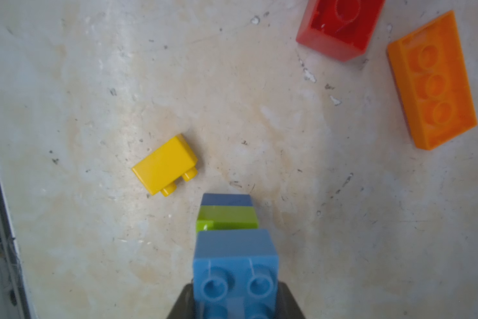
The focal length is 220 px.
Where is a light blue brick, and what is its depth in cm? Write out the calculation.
Position in the image: (235, 256)
Edge pixels: (193, 287), (276, 287)
Apparent span = 276 - 193 = 83 px
Actual span ≈ 3.1 cm
Distance = focal length × actual span / apparent span = 220 × 3.1 / 83 = 8.2 cm
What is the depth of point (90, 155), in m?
0.135
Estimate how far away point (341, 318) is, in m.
0.168
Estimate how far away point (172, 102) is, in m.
0.131
